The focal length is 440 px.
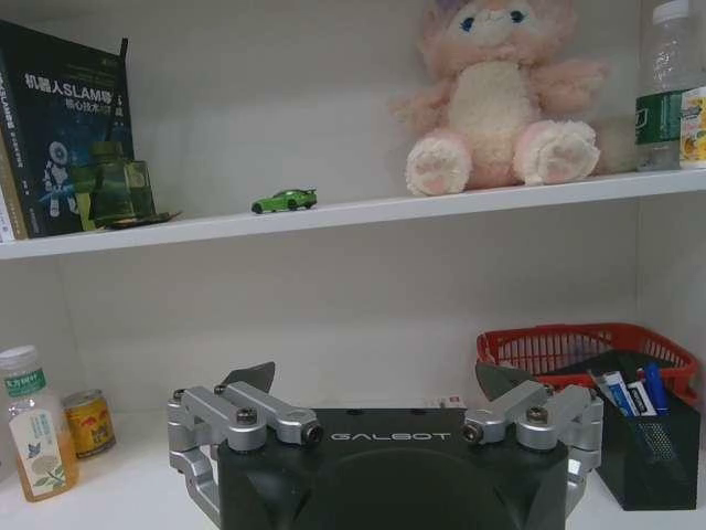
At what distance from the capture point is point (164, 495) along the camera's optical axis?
0.569 meters

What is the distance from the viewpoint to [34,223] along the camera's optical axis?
54.7 centimetres

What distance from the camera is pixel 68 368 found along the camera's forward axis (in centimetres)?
77.1

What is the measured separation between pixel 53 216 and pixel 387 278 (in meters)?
0.477

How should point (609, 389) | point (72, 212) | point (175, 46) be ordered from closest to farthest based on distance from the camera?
point (609, 389) < point (72, 212) < point (175, 46)

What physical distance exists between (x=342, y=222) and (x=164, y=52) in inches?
18.06

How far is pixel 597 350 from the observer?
67.8cm

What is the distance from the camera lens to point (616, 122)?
57.0 centimetres

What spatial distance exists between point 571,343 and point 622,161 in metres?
0.285

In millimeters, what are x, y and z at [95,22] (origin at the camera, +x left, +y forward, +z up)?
(405, 669, 385)

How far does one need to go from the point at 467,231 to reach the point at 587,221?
17.9cm

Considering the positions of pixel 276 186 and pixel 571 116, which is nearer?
pixel 571 116

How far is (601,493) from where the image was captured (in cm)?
48.4

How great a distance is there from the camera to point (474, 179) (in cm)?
52.7

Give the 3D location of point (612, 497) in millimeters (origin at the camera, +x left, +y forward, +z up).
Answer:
(-285, 476, -251)

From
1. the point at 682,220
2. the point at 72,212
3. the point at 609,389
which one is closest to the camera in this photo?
the point at 609,389

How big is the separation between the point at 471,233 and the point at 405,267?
0.380 feet

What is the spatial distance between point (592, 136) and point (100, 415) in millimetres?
763

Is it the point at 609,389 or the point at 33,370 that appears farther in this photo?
the point at 33,370

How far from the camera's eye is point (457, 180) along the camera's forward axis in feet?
1.541

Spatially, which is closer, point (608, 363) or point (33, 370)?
point (33, 370)

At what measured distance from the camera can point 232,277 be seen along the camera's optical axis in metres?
0.733

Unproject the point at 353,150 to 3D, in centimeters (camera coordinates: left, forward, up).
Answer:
(0.3, 67.0, 18.5)
